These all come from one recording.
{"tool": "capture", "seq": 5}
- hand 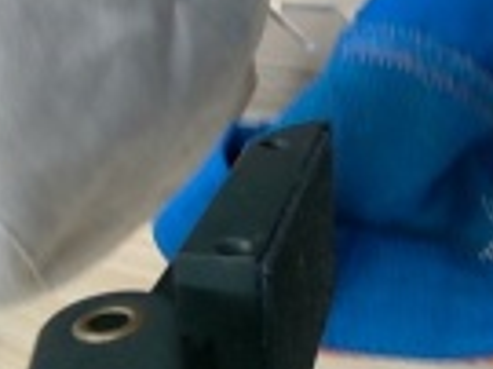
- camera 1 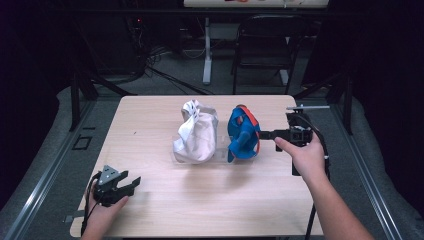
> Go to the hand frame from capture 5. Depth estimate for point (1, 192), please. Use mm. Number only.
221
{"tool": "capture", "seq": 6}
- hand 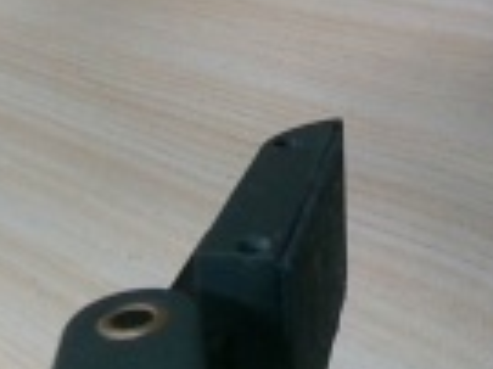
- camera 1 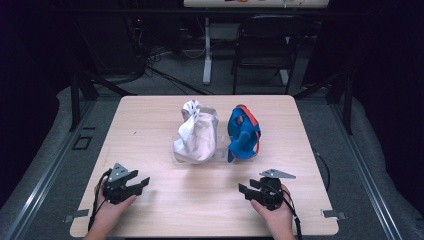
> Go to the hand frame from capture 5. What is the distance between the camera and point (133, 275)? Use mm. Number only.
426
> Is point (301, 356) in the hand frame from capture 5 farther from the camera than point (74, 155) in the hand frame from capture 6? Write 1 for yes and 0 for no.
0
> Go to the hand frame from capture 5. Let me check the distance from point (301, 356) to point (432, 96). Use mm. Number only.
101
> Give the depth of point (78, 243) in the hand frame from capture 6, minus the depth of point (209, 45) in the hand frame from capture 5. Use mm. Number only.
-33
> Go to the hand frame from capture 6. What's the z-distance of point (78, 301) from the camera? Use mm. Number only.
197
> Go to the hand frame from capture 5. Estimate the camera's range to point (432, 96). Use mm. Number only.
175
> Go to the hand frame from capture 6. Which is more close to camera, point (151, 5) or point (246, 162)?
point (246, 162)
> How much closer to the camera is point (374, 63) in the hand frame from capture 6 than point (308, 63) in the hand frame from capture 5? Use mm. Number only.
210
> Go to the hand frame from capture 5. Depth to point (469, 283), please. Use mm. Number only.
202
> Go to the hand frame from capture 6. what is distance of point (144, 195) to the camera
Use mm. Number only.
202
